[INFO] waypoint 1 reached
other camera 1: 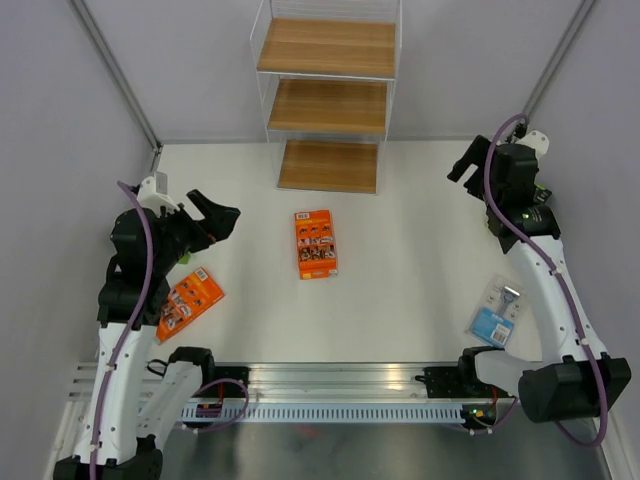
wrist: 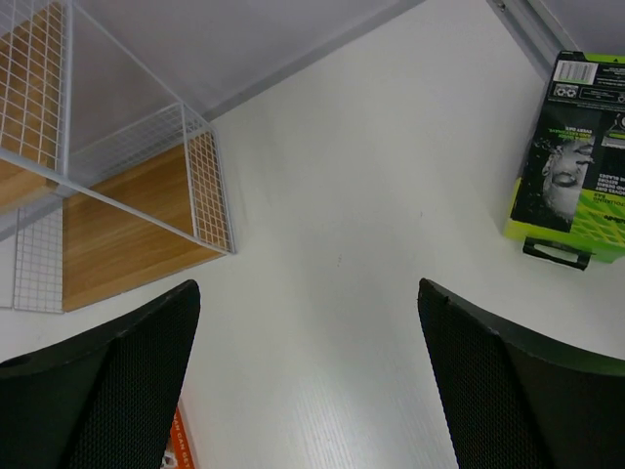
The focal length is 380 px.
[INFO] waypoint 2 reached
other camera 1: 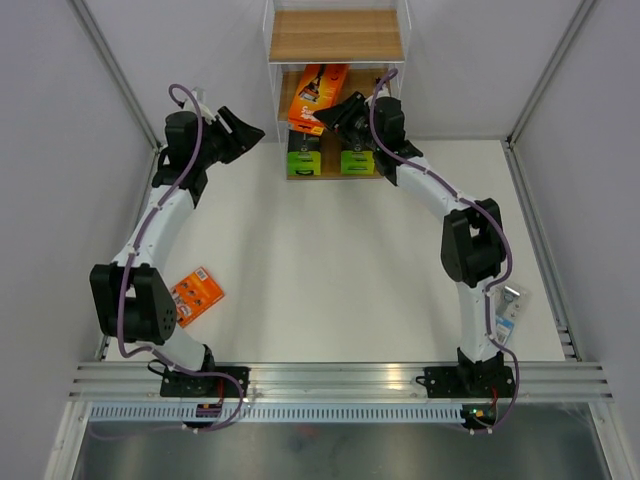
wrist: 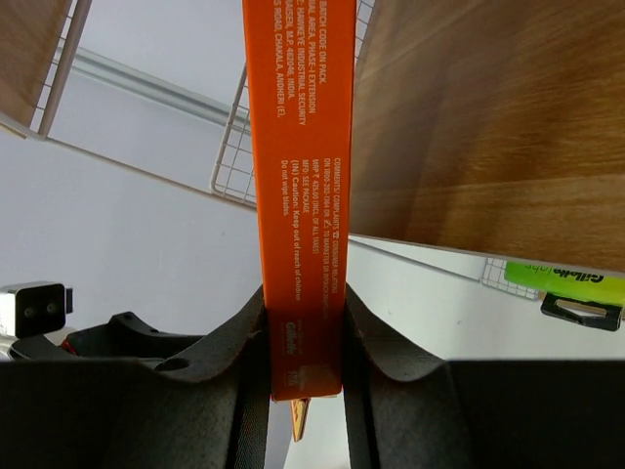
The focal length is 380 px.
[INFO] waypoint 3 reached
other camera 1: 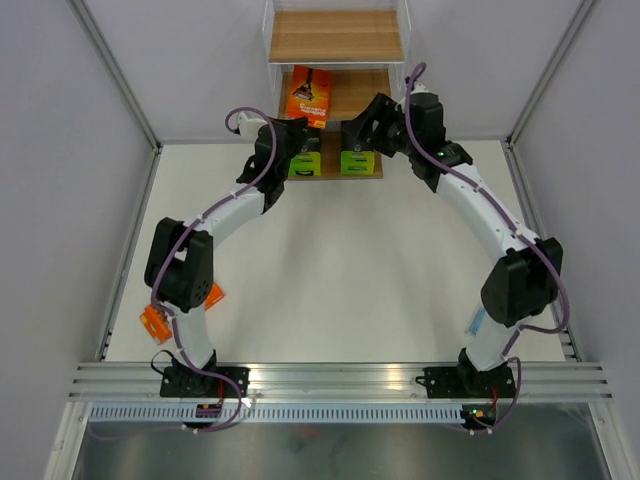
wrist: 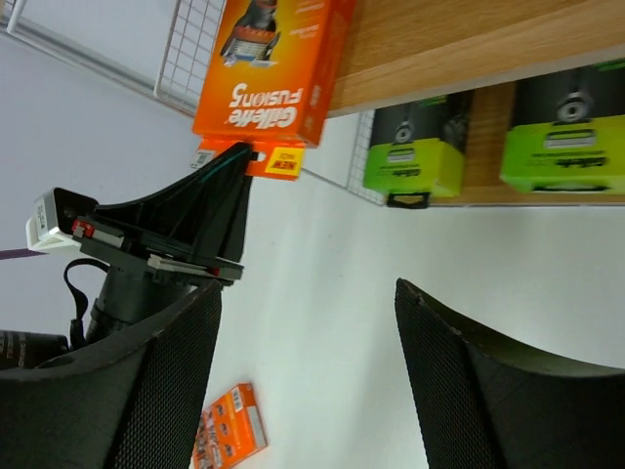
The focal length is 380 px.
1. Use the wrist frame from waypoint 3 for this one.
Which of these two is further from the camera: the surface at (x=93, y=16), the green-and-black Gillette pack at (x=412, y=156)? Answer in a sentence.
The surface at (x=93, y=16) is further away.
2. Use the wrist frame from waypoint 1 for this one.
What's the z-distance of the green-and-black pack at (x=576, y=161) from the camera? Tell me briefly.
339 millimetres, roughly.
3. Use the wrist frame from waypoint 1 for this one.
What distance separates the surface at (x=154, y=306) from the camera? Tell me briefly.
Depth: 114 millimetres.
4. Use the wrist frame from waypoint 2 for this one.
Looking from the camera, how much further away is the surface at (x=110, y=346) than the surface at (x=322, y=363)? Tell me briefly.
Around 201 millimetres, I think.
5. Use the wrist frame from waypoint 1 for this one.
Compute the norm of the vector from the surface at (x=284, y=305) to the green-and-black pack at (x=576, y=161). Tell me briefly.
Somewhere around 330 millimetres.
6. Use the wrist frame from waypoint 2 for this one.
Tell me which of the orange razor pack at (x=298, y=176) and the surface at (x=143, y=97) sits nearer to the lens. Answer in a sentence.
Pretty sure it's the orange razor pack at (x=298, y=176).
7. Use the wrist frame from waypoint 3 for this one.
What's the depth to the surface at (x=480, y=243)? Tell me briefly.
Maybe 408 millimetres.
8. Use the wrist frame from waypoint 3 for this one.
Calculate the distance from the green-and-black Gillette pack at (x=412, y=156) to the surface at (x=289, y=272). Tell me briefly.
Around 283 millimetres.
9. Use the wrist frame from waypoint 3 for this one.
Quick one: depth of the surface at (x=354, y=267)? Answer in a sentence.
Its depth is about 521 millimetres.
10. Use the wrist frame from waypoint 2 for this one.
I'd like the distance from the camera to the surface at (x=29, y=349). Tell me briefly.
260 millimetres or so.
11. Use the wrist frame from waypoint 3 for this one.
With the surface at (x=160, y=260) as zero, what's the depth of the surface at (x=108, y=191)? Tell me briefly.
Around 474 millimetres deeper.
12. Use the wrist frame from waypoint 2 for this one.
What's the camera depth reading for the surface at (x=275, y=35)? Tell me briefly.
Roughly 84 millimetres from the viewpoint.
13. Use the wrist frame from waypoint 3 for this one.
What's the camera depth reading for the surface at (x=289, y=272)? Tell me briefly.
Depth: 609 millimetres.
